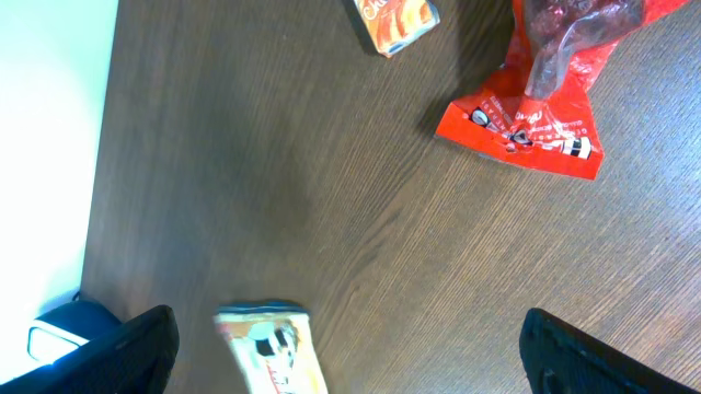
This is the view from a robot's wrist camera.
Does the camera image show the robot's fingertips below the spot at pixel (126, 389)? no
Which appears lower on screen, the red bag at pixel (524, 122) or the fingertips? the fingertips
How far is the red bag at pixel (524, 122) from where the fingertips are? approximately 21.3 cm
